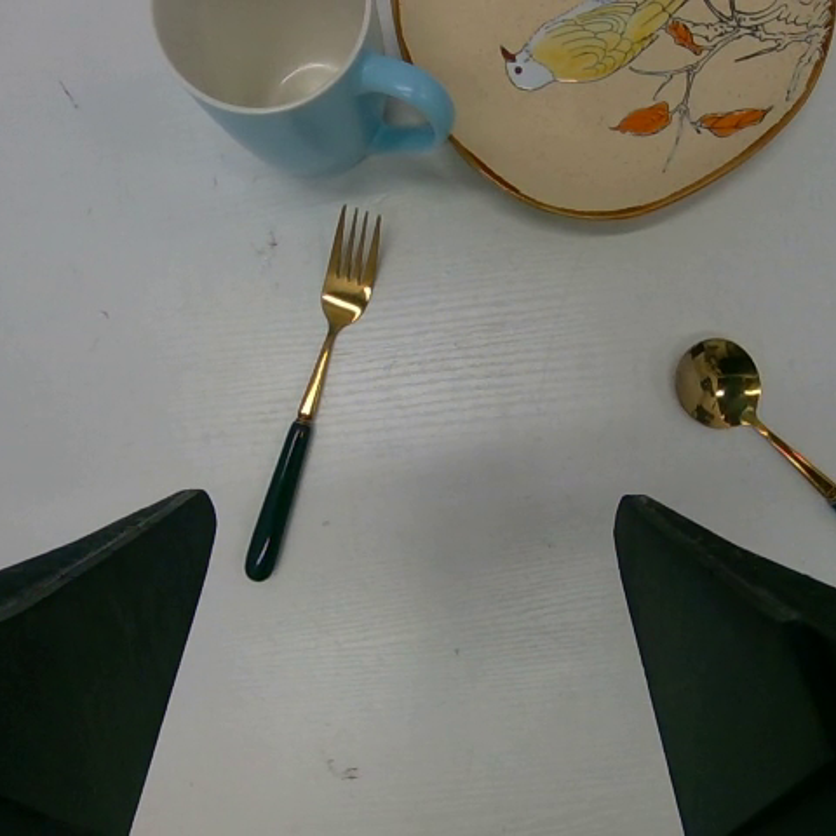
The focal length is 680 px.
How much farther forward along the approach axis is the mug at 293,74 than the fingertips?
about 0.27 m
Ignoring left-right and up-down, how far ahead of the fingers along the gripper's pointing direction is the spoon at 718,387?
about 0.14 m
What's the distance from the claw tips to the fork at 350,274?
about 0.21 m
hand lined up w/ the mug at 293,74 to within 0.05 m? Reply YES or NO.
NO
